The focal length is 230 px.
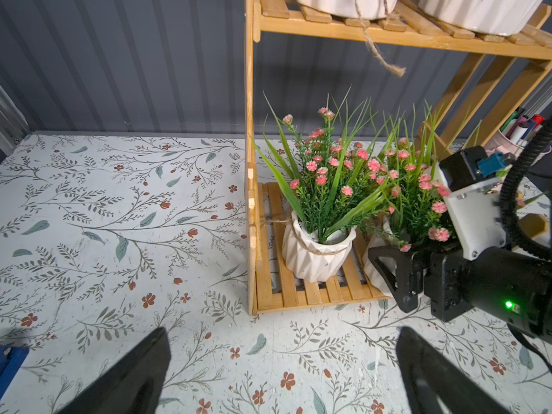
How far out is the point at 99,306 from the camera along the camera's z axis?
0.968 ft

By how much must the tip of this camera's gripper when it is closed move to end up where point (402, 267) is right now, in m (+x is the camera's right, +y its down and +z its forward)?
(0.129, 0.009, 0.141)

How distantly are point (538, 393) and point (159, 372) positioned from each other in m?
0.451

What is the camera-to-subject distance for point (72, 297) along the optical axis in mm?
298

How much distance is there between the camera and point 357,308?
326mm

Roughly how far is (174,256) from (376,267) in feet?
0.922

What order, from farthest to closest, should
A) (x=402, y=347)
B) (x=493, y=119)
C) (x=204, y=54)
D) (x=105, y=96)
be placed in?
(x=105, y=96) > (x=204, y=54) > (x=493, y=119) > (x=402, y=347)

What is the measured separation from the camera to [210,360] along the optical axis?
0.895ft

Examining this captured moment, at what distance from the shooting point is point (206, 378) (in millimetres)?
262

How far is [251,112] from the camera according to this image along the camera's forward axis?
0.694ft

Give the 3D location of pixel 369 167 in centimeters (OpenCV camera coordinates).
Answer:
(8.8, -3.4, 21.4)

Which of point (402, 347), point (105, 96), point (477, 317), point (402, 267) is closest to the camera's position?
point (402, 347)

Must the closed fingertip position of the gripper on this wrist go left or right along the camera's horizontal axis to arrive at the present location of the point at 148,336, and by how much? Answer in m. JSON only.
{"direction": "left", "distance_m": 0.050}

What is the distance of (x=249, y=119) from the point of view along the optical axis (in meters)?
0.217

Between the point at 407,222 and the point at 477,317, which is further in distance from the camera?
the point at 477,317

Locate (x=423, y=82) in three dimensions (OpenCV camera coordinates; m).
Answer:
(0.348, -0.276, 0.537)

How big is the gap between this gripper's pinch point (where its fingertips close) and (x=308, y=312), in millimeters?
240

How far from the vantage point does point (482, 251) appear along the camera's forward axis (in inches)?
7.45

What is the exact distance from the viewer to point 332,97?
1.755ft

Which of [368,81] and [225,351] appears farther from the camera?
[368,81]

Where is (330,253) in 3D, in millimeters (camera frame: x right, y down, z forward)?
(64, 51, 267)

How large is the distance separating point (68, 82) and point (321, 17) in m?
0.515

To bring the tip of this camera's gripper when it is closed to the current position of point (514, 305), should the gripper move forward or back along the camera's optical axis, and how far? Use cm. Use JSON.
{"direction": "forward", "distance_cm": 6.5}

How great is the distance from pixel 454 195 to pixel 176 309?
0.328 metres

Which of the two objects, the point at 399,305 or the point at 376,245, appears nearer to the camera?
the point at 399,305

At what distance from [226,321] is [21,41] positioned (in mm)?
539
